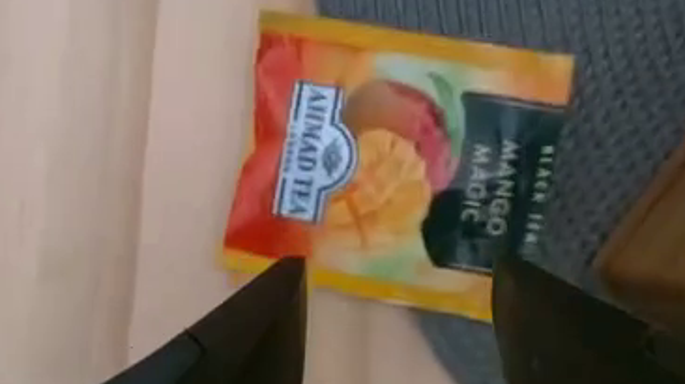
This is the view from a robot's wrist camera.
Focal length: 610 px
Q: Compute the distance along the gripper's forward axis from the finger tips to the orange mango tea sachet at pixel (390, 169). I need it in cm.
A: about 4.2 cm
Q: what in-plane offset gets the end effector aligned with the orange mango tea sachet at pixel (390, 169) in the wrist cam view
I need it in cm.
A: left by 0.0 cm, up by 0.8 cm
